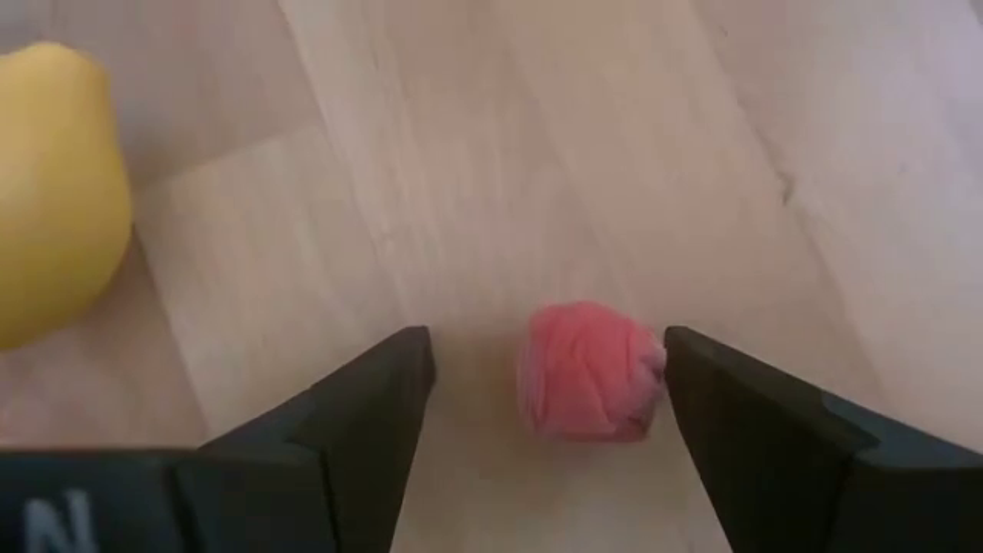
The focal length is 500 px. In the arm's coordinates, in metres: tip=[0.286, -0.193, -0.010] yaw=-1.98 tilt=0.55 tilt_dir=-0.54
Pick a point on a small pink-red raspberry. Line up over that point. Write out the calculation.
Small pink-red raspberry: at (592, 370)
Spot straight below the gripper: (537, 361)
Gap right in the image ~ 0.008 m
Gap up in the image ~ -0.002 m
Image right, in the arm's axes = (cos(yaw), sin(yaw)) = (cos(-1.98), sin(-1.98)) = (-0.398, -0.917)
Image up, in the arm's axes = (-sin(yaw), cos(yaw)) = (0.917, -0.398)
Move = gap right * image right + gap up * image up = 0.008 * (-0.398, -0.917) + (-0.002) * (0.917, -0.398) = (-0.005, -0.007) m
Target = tip + move = (0.286, -0.193) + (-0.005, -0.007) = (0.281, -0.200) m
Length of the move = sqrt((-0.005)**2 + (-0.007)**2) = 0.009 m
Lined up already (within 0.02 m)? 0.009 < 0.02, so yes
